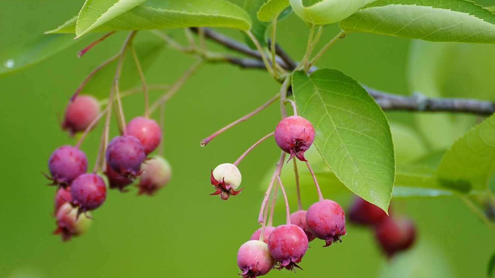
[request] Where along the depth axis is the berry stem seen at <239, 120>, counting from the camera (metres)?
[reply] around 0.247 metres
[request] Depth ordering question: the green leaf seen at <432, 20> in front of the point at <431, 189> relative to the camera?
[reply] yes
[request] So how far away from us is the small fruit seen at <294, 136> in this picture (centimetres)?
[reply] around 23.0 centimetres
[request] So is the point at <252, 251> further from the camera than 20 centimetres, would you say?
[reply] yes
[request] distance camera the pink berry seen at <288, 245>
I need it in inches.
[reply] around 9.4 inches
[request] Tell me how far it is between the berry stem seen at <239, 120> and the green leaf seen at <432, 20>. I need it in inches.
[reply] around 2.1 inches
